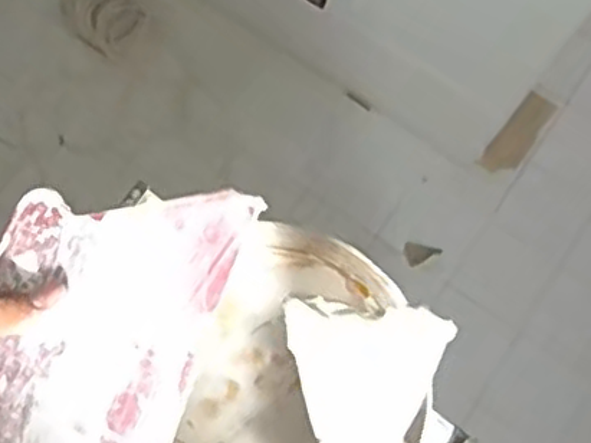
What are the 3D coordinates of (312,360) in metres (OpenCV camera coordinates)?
(0.008, 0.065, 0.404)

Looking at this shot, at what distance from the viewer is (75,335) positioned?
38.9 cm

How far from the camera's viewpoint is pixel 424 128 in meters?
2.788

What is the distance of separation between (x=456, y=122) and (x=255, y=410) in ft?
7.240

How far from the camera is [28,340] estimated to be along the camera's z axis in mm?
392

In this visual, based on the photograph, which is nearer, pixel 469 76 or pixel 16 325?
pixel 16 325

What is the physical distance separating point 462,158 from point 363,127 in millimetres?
338

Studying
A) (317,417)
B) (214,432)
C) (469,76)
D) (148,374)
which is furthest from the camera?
(469,76)

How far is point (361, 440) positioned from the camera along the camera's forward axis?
0.407m

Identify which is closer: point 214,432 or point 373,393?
point 373,393

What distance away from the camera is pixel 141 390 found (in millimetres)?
371

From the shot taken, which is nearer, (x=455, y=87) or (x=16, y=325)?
(x=16, y=325)

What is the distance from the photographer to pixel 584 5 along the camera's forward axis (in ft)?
7.337

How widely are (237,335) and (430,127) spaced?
225.6 centimetres

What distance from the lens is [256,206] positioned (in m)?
0.402

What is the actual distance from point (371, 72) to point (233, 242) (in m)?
2.464

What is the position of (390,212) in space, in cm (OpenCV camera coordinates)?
(31.5, -2.9, 296.1)

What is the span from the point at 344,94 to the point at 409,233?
517 mm

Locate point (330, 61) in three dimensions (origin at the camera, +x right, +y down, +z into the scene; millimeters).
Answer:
(109, -523, 2877)

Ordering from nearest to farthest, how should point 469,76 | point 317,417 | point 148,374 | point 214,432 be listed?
point 148,374
point 317,417
point 214,432
point 469,76

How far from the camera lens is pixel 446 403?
2.820 metres

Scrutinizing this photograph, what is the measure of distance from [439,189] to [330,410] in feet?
8.381

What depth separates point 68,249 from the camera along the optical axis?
409 millimetres
